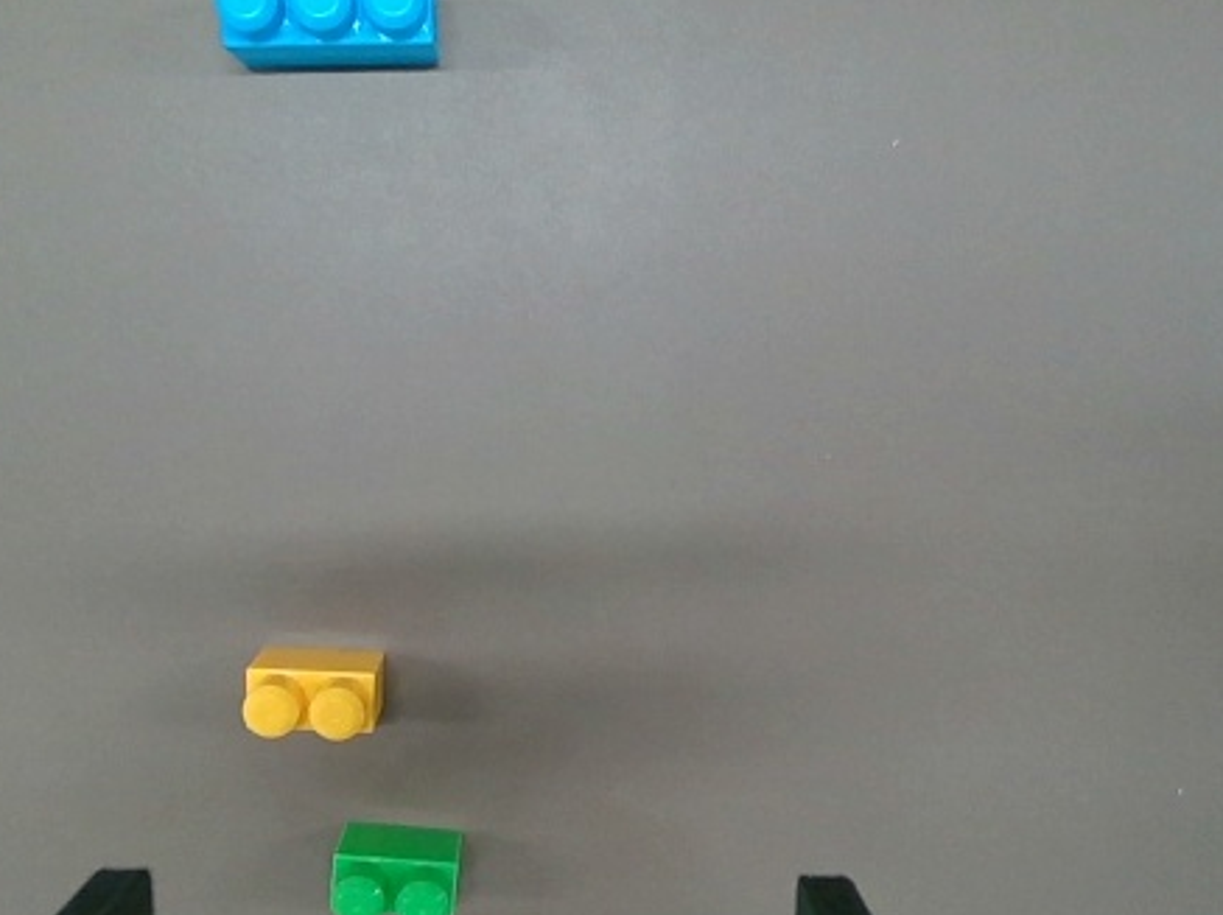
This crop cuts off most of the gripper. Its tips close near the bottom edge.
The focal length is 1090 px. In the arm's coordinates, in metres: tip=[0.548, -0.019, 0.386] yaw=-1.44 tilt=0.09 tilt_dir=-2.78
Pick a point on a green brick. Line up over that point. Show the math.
Green brick: pixel (396, 874)
Spot straight below the gripper: (512, 472)
Gap right in the image ≈ -0.061 m
Gap up in the image ≈ -0.193 m
Image right, in the arm's axes = (cos(yaw), sin(yaw)) = (cos(-1.44), sin(-1.44)) = (0.130, -0.991)
Image up, in the arm's axes = (-sin(yaw), cos(yaw)) = (0.991, 0.130)
Move = gap right * image right + gap up * image up = -0.061 * (0.130, -0.991) + (-0.193) * (0.991, 0.130) = (-0.199, 0.035) m
New position = tip + move = (0.548, -0.019) + (-0.199, 0.035) = (0.349, 0.016) m
Length of the move = sqrt((-0.199)^2 + 0.035^2) = 0.202 m
Already lined up (within 0.02 m)? 0.202 >= 0.02, so no
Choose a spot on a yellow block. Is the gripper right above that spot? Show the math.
Yellow block: pixel (320, 689)
Spot straight below the gripper: (512, 472)
Gap right in the image ≈ -0.095 m
Gap up in the image ≈ -0.098 m
Image right, in the arm's axes = (cos(yaw), sin(yaw)) = (cos(-1.44), sin(-1.44)) = (0.130, -0.991)
Image up, in the arm's axes = (-sin(yaw), cos(yaw)) = (0.991, 0.130)
Move = gap right * image right + gap up * image up = -0.095 * (0.130, -0.991) + (-0.098) * (0.991, 0.130) = (-0.109, 0.081) m
New position = tip + move = (0.548, -0.019) + (-0.109, 0.081) = (0.439, 0.062) m
Length of the move = sqrt((-0.109)^2 + 0.081^2) = 0.136 m
Lined up (within 0.02 m)? 0.136 >= 0.02, so no
